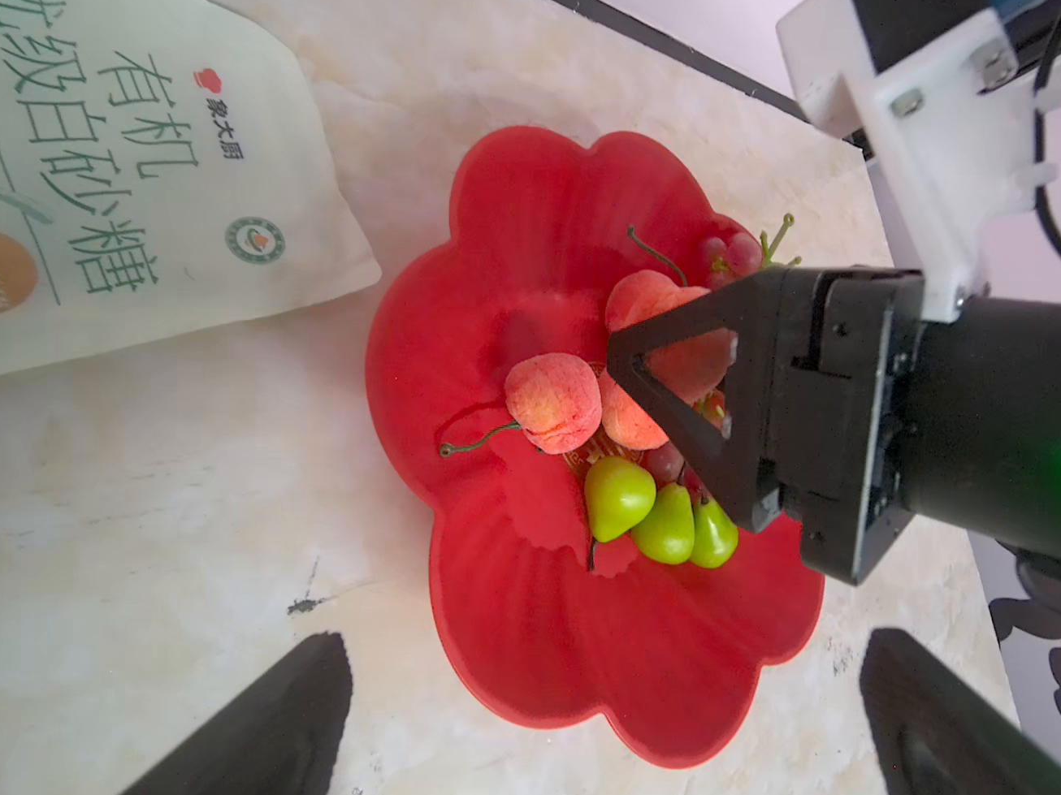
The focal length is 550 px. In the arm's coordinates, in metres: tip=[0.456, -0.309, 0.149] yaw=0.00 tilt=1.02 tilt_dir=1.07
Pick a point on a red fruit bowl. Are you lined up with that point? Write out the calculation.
Red fruit bowl: pixel (638, 640)
Spot straight below the gripper: (363, 629)
Error right in the image ~ 0.108 m
Error up in the image ~ -0.007 m
Image right, in the arm's axes = (cos(yaw), sin(yaw)) = (cos(0.00), sin(0.00)) = (1.000, 0.000)
Image up, in the arm's axes = (-sin(yaw), cos(yaw)) = (0.000, 1.000)
Move = error right * image right + error up * image up = 0.108 * (1.000, 0.000) + (-0.007) * (0.000, 1.000) = (0.108, -0.007) m
New position = tip + move = (0.456, -0.309) + (0.108, -0.007) = (0.564, -0.316) m
Distance to move = sqrt(0.108**2 + (-0.007)**2) = 0.108 m
Lined up (within 0.02 m)? 0.108 >= 0.02, so no
